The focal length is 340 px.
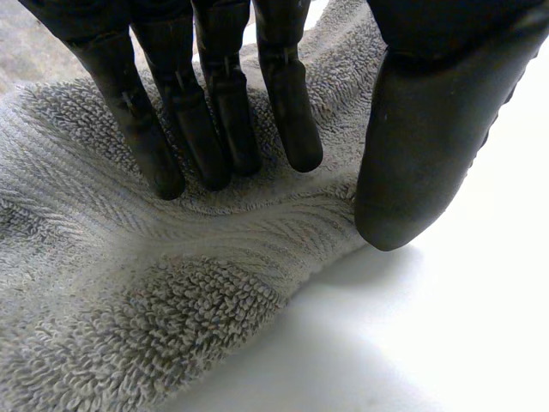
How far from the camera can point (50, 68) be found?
572 mm

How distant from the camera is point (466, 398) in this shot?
0.545 feet

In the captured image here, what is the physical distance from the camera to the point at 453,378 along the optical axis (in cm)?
17.1

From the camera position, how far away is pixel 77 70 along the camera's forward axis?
23.61 inches

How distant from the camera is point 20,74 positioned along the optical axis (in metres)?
0.55

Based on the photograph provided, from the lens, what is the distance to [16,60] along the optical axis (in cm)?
53.8

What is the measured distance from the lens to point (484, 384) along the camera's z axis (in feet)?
0.56

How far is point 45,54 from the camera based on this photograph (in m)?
0.56
